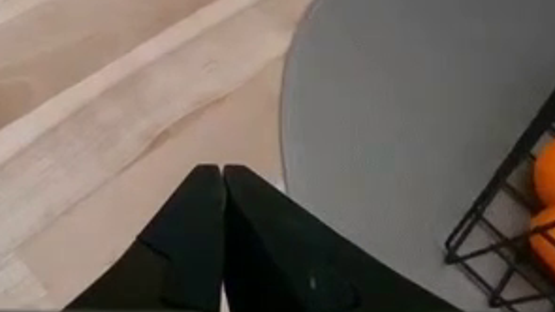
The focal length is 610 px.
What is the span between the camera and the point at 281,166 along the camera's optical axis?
30.0 centimetres

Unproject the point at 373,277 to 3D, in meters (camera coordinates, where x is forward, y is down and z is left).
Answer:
(0.070, 0.013, -0.010)

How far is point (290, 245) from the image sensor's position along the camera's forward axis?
76 millimetres

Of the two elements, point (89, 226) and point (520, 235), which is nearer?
point (89, 226)

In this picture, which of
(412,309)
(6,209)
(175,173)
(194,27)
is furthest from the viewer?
(194,27)

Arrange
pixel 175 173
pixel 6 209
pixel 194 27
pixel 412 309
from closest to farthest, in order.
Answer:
1. pixel 412 309
2. pixel 6 209
3. pixel 175 173
4. pixel 194 27

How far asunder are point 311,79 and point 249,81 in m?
0.04

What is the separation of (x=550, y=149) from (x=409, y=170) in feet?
0.23

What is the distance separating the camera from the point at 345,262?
0.07m

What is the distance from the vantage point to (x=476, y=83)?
37.5 centimetres

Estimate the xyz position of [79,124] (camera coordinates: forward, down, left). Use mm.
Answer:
(267, -14, 90)

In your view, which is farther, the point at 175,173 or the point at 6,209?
the point at 175,173

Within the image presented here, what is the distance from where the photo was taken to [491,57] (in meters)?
0.39

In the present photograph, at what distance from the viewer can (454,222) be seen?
323mm

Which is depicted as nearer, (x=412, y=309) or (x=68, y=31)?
(x=412, y=309)

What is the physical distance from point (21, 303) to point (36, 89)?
0.320 feet

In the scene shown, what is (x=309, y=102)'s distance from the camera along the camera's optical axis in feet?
1.06

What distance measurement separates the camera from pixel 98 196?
256mm

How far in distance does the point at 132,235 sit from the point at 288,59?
13.3 cm

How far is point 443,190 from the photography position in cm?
32.9

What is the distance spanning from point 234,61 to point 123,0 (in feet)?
0.22

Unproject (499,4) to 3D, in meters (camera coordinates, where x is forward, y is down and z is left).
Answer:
(0.419, -0.099, -0.141)

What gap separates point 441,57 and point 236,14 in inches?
4.91
